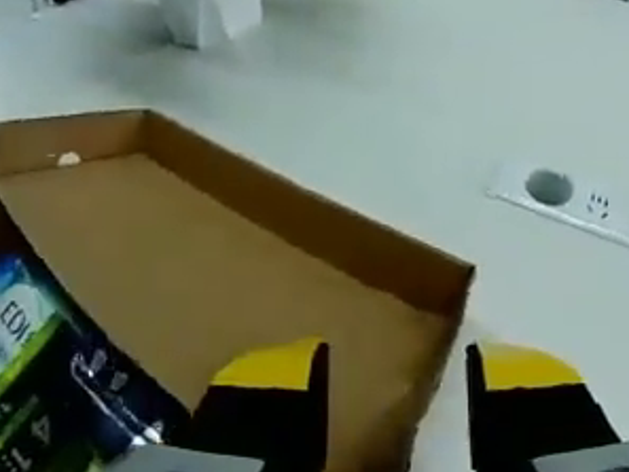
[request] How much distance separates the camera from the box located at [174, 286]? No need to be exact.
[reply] approx. 24 cm
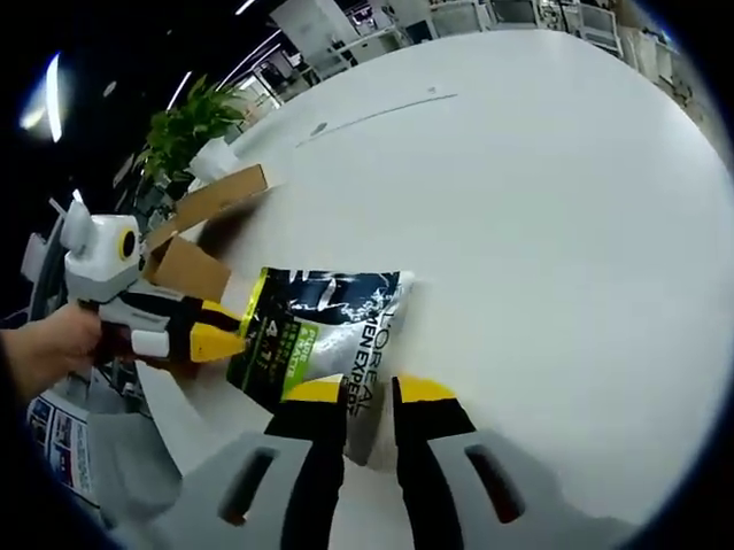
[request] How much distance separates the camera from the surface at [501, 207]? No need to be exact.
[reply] approx. 14 cm
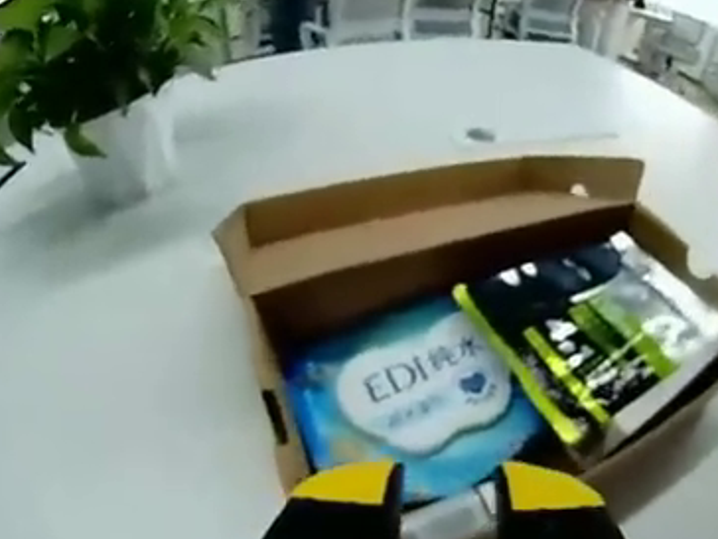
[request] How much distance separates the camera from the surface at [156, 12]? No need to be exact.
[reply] approx. 31 cm
